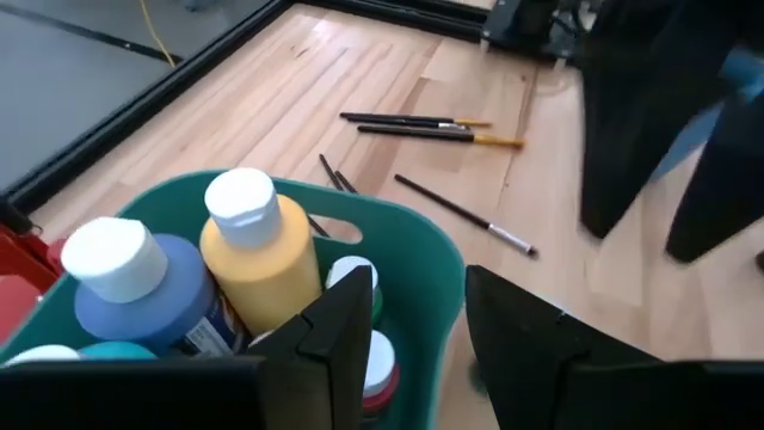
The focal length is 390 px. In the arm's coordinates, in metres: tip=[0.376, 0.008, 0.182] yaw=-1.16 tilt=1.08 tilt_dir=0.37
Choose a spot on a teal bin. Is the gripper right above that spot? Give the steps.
Teal bin: pixel (412, 252)
Going straight down, the gripper lands at: (389, 404)
Offset right in the picture ≈ 0.012 m
Offset up in the picture ≈ 0.075 m
Picture right, in the arm's axes = (cos(yaw), sin(yaw)) = (cos(-1.16), sin(-1.16)) = (0.399, -0.917)
Picture up, in the arm's axes = (-sin(yaw), cos(yaw)) = (0.917, 0.399)
Move = offset right * picture right + offset up * picture up = 0.012 * (0.399, -0.917) + 0.075 * (0.917, 0.399) = (0.074, 0.019) m
Goal = tip + move = (0.376, 0.008) + (0.074, 0.019) = (0.450, 0.027) m
Distance to move = sqrt(0.074^2 + 0.019^2) = 0.076 m
Lined up (within 0.02 m)? 0.076 >= 0.02, so no
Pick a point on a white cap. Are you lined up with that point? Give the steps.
White cap: pixel (112, 255)
Going straight down, the gripper lands at: (389, 404)
Offset right in the picture ≈ -0.104 m
Offset up in the picture ≈ 0.021 m
Picture right, in the arm's axes = (cos(yaw), sin(yaw)) = (cos(-1.16), sin(-1.16)) = (0.399, -0.917)
Picture up, in the arm's axes = (-sin(yaw), cos(yaw)) = (0.917, 0.399)
Move = offset right * picture right + offset up * picture up = -0.104 * (0.399, -0.917) + 0.021 * (0.917, 0.399) = (-0.022, 0.104) m
Goal = tip + move = (0.376, 0.008) + (-0.022, 0.104) = (0.354, 0.112) m
Distance to move = sqrt((-0.022)^2 + 0.104^2) = 0.106 m
Lined up (within 0.02 m)? 0.106 >= 0.02, so no
